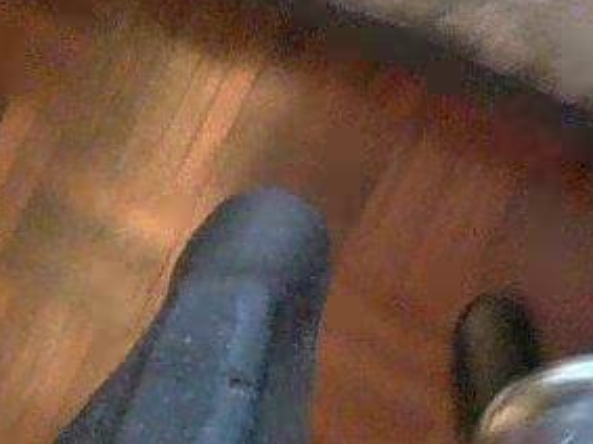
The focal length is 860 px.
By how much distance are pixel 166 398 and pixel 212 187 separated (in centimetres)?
65.7

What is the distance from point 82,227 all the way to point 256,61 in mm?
200

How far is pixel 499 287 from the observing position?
66.6 cm

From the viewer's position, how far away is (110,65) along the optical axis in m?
0.75

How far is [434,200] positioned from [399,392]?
0.16m

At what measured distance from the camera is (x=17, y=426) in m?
0.73

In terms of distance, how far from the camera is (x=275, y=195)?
0.336ft

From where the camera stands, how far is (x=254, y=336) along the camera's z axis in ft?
0.23

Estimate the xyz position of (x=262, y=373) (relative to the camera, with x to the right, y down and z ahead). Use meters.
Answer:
(-0.003, 0.012, 0.069)

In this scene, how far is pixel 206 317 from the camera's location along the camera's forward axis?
0.239 feet

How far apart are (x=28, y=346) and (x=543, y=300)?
42.5 cm

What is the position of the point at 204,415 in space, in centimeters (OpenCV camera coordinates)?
(-0.7, 1.4, 6.3)

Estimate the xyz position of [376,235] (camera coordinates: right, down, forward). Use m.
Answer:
(0.065, 0.011, 0.688)

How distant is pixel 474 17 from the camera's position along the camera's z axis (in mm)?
412

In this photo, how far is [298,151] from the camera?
2.316 ft

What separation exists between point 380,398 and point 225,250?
0.62 meters

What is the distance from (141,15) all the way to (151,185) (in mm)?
148

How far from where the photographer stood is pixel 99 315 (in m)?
0.73
